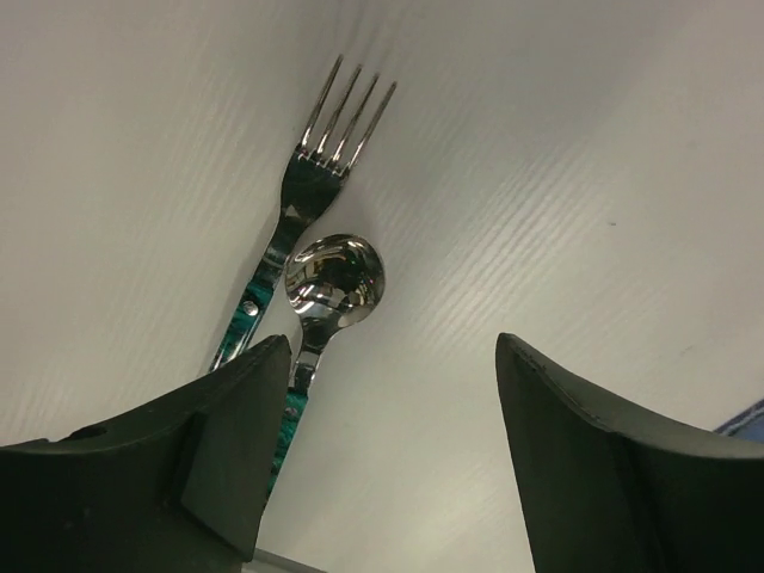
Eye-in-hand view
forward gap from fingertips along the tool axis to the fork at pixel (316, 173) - 7.2cm
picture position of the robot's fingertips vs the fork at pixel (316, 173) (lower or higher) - Lower
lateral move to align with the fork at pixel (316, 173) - Left by 3.0cm
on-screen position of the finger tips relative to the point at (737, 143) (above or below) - Below
